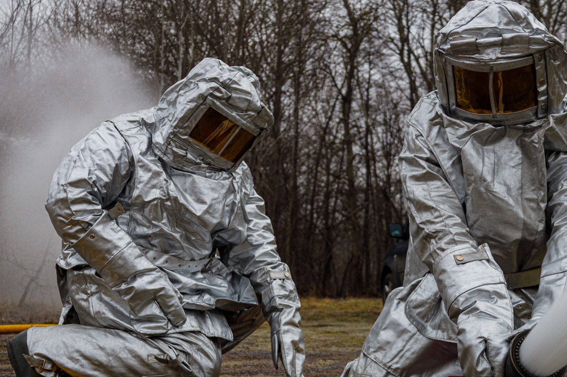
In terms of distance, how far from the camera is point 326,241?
710 inches

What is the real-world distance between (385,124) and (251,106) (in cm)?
1500

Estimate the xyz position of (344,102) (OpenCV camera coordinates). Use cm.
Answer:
(151, -214, 1741)

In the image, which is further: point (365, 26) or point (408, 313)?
point (365, 26)

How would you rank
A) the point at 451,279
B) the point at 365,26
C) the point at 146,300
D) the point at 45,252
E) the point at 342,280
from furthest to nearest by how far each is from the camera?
the point at 342,280 > the point at 365,26 > the point at 45,252 > the point at 146,300 > the point at 451,279

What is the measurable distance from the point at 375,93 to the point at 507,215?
16129 mm

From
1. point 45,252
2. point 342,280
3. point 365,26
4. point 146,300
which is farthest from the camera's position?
point 342,280

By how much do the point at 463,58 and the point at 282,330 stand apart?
1.64 meters

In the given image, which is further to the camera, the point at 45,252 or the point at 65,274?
the point at 45,252

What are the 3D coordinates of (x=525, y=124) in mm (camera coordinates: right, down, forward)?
(1009, -265, 2890)

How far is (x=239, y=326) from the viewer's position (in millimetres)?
4028

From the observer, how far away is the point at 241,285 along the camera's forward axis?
395cm

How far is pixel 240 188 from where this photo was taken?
398 centimetres

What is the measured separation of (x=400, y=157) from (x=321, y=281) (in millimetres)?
14790

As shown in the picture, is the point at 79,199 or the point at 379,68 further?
the point at 379,68

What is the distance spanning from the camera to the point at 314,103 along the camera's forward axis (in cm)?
1745

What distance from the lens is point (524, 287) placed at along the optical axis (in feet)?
9.65

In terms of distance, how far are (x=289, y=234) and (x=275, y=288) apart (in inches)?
445

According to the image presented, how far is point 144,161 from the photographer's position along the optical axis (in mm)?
3680

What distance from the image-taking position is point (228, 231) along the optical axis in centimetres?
391

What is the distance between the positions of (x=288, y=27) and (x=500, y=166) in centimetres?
1195

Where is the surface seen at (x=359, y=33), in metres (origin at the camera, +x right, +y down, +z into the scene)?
(1.80, -3.68, 16.57)

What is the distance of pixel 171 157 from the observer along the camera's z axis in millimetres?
3749
